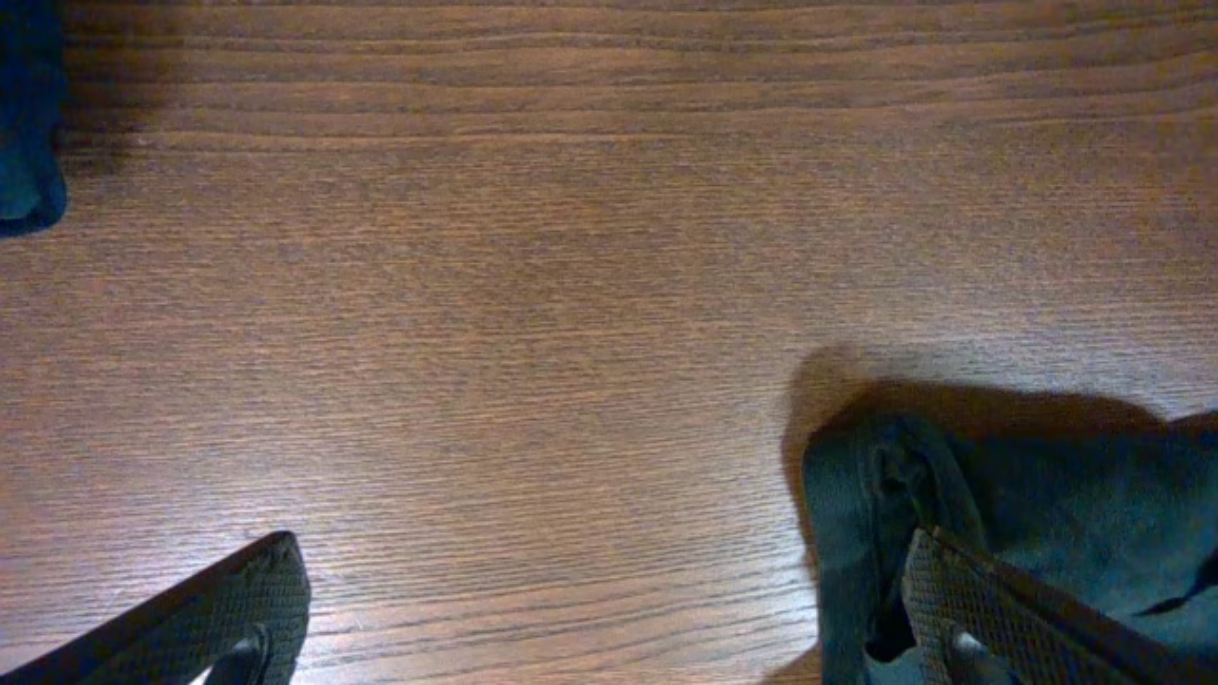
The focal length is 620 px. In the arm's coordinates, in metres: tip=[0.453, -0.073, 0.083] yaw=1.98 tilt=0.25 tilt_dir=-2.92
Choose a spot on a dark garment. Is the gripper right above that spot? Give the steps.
Dark garment: pixel (1089, 510)
Spot straight below the gripper: (593, 396)
Gap right in the picture ≈ 0.149 m
Gap up in the picture ≈ -0.033 m
Picture right, in the arm's axes = (cos(yaw), sin(yaw)) = (cos(1.98), sin(1.98)) = (-0.398, 0.917)
Picture up, in the arm's axes = (-sin(yaw), cos(yaw)) = (-0.917, -0.398)
Move = gap right × picture right + gap up × picture up = 0.149 × (-0.398, 0.917) + (-0.033) × (-0.917, -0.398) = (-0.029, 0.150) m
Goal = tip + move = (0.453, -0.073) + (-0.029, 0.150) = (0.424, 0.077) m
Distance to move = √((-0.029)² + 0.150²) = 0.153 m
Lined up (within 0.02 m)? 0.153 ≥ 0.02, so no
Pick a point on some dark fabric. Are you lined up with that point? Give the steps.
Dark fabric: pixel (31, 37)
Spot straight below the gripper: (593, 396)
Gap right in the picture ≈ -0.129 m
Gap up in the picture ≈ 0.091 m
Picture right, in the arm's axes = (cos(yaw), sin(yaw)) = (cos(1.98), sin(1.98)) = (-0.398, 0.917)
Picture up, in the arm's axes = (-sin(yaw), cos(yaw)) = (-0.917, -0.398)
Move = gap right × picture right + gap up × picture up = -0.129 × (-0.398, 0.917) + 0.091 × (-0.917, -0.398) = (-0.032, -0.155) m
Goal = tip + move = (0.453, -0.073) + (-0.032, -0.155) = (0.421, -0.228) m
Distance to move = √((-0.032)² + (-0.155)²) = 0.158 m
Lined up (within 0.02 m)? 0.158 ≥ 0.02, so no
